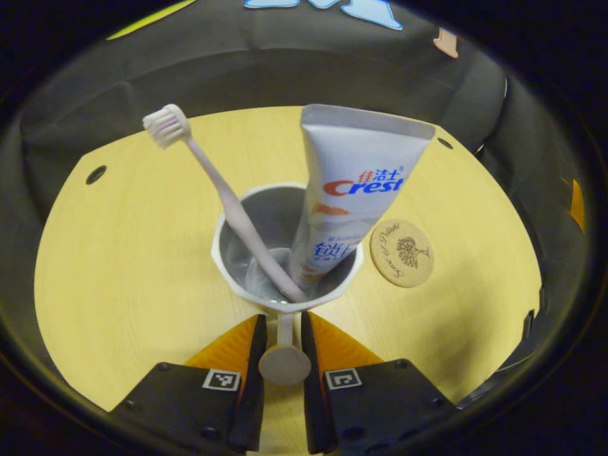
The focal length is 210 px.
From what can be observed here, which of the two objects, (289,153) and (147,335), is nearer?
(147,335)

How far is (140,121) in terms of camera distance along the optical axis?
285mm

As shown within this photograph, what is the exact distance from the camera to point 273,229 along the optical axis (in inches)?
6.06

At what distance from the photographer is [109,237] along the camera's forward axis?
16.7 cm

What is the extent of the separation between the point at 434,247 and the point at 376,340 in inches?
6.25

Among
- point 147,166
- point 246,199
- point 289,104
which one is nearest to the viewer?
point 246,199

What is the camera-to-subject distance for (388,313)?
18.1 cm

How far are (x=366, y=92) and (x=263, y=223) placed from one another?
1.688ft

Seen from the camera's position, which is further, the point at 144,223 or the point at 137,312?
the point at 144,223

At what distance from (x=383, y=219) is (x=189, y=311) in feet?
0.805

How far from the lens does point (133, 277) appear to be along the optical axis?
0.152m

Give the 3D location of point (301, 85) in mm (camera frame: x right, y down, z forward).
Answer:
(7, -367, 354)

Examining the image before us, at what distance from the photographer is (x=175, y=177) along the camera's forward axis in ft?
0.762

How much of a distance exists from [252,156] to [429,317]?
13.29 inches

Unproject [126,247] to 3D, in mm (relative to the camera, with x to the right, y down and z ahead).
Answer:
(-204, 24, 167)

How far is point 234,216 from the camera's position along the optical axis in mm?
92

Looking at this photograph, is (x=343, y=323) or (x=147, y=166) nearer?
(x=343, y=323)

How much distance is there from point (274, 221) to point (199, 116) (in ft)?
1.258

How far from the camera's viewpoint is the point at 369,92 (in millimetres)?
397

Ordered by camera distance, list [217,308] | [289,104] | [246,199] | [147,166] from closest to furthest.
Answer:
1. [246,199]
2. [217,308]
3. [147,166]
4. [289,104]

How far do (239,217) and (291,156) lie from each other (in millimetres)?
221

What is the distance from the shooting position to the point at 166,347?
0.123m

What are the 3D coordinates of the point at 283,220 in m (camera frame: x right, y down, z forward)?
(-0.015, -0.006, 0.147)
